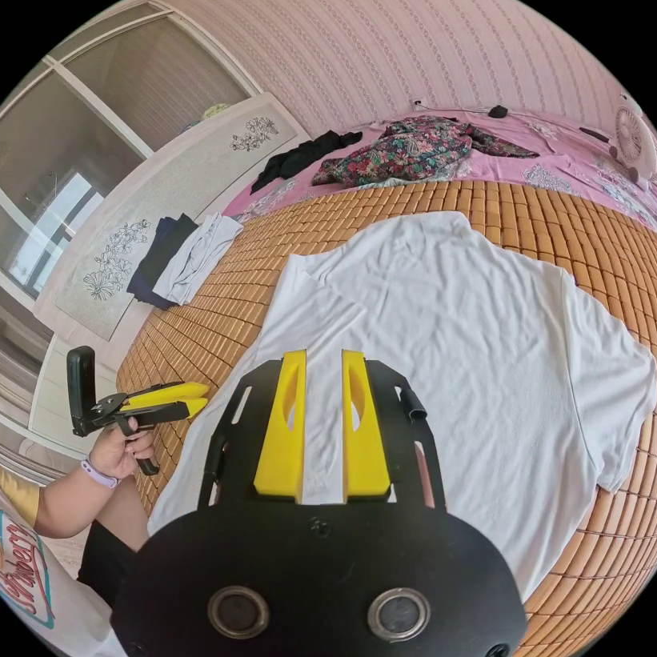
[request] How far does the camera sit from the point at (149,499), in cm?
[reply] 24.3cm.
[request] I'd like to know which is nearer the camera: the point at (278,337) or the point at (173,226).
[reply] Going with the point at (278,337).
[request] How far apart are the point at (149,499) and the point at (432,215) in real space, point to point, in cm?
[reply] Best guess: 65.0cm.
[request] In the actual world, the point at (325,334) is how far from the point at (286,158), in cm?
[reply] The distance is about 108.6cm.
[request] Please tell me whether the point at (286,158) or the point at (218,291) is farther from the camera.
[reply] The point at (286,158).
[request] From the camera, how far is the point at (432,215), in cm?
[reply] It's about 26.9cm away.
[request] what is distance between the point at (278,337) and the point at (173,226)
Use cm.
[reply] approx 67.5cm
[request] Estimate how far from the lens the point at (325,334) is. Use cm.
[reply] Somewhere near 26.3cm.
